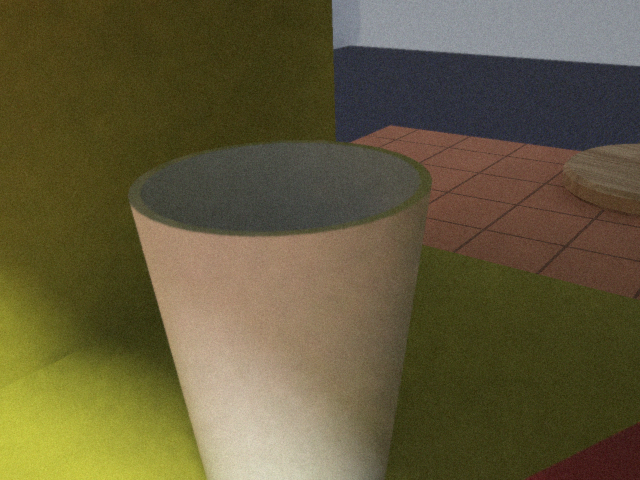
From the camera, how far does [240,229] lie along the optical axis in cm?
24.2

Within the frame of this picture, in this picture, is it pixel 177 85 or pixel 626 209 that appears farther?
pixel 626 209

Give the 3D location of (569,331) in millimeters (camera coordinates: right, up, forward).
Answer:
(99, -36, 310)

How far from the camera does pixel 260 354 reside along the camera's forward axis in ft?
0.607

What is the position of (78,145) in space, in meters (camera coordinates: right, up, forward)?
(-0.090, 0.035, 0.288)

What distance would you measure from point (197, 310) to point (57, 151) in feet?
0.417

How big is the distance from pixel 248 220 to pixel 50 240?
9.0 cm

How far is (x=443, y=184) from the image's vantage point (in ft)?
1.636

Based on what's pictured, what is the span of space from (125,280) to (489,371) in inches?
5.89

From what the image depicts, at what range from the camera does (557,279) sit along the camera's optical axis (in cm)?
35.4

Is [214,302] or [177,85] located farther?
[177,85]

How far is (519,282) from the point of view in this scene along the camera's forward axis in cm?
35.2

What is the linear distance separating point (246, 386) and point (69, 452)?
0.091 metres

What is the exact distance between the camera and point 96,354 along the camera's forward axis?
1.003ft

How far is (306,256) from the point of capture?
172 millimetres

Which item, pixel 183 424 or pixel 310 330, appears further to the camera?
pixel 183 424

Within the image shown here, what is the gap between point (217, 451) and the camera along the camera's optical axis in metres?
0.210
